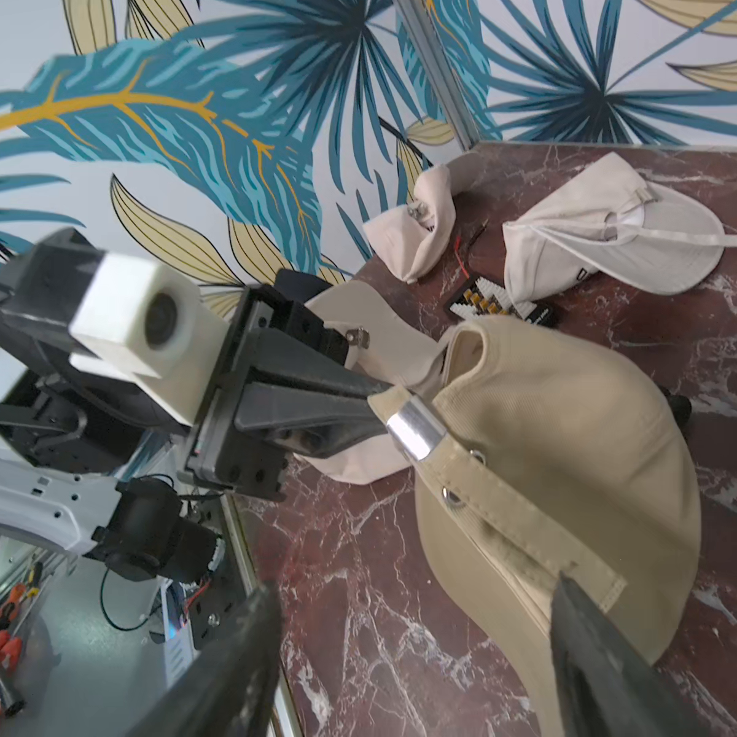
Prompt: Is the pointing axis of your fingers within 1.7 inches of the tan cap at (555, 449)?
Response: no

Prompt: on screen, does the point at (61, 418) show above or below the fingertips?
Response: above

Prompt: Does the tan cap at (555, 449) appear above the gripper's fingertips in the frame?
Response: yes

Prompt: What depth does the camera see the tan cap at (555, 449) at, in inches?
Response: 6.8 inches

